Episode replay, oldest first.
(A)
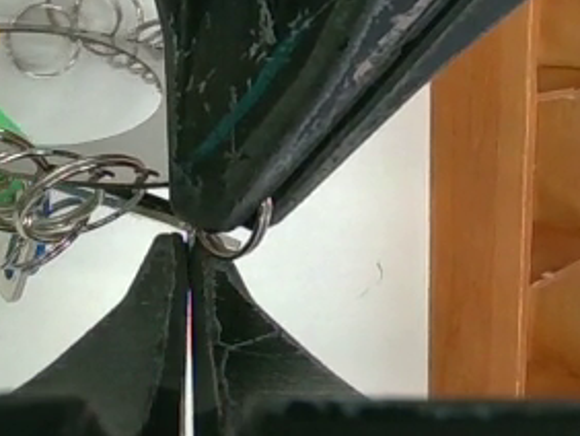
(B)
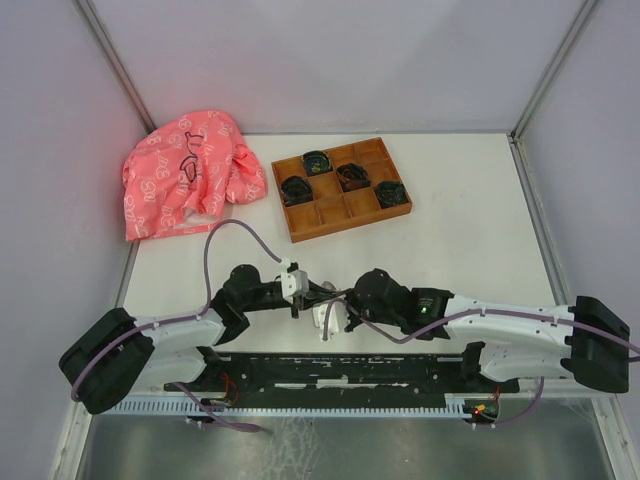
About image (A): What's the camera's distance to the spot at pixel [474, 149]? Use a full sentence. From the look of it, the spot at pixel [474, 149] is 35.9 centimetres from the camera.
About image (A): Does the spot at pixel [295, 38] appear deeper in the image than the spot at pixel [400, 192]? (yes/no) no
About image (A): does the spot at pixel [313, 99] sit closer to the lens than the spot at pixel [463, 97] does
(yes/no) yes
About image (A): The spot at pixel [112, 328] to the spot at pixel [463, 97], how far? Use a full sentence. The estimated distance from the spot at pixel [463, 97] to the spot at pixel [112, 328] is 28.4 centimetres.
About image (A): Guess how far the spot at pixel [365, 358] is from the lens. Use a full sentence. The range from the camera to the spot at pixel [365, 358] is 37.8 centimetres.
